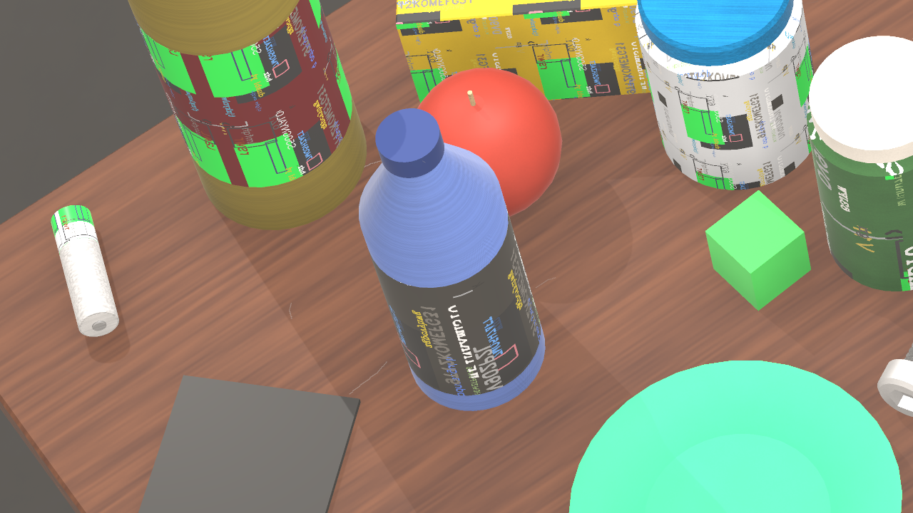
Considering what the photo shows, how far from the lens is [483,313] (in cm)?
192.9

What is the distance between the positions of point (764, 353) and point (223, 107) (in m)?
0.291

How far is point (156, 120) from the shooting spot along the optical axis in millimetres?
2628

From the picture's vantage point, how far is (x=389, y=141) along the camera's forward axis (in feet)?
6.090

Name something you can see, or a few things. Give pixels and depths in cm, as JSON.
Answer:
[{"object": "battery", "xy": [85, 271], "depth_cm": 205.7}, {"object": "cube", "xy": [758, 250], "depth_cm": 197.8}]

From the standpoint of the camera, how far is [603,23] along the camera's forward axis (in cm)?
203.2

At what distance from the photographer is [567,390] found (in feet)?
6.541

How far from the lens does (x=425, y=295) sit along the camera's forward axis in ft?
6.262

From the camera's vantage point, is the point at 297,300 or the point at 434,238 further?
the point at 297,300

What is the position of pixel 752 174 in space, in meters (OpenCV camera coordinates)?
(0.148, -0.041, 2.022)

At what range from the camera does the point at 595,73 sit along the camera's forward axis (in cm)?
206.9

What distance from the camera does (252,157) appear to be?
6.630ft

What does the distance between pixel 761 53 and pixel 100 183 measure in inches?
14.72

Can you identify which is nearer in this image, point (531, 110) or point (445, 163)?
point (445, 163)

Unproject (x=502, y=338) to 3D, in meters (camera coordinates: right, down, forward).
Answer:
(0.022, 0.040, 1.954)

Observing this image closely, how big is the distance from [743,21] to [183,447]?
1.147ft

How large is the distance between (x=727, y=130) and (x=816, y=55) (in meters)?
0.110

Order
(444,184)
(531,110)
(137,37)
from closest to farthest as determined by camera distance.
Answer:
1. (444,184)
2. (531,110)
3. (137,37)
